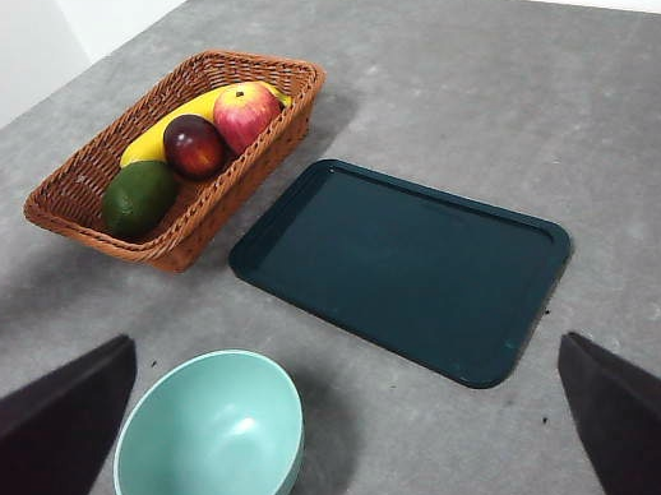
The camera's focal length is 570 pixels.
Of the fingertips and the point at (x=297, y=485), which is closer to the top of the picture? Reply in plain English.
The fingertips are nearer the top of the picture than the point at (x=297, y=485).
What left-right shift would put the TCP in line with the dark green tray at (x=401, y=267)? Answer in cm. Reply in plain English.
To line the gripper up with the dark green tray at (x=401, y=267), it needs to move 4.6 cm to the right.
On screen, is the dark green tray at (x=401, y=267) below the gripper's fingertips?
No.
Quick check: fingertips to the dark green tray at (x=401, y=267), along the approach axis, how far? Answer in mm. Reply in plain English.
The axial distance from the jaws to the dark green tray at (x=401, y=267) is 336 mm.
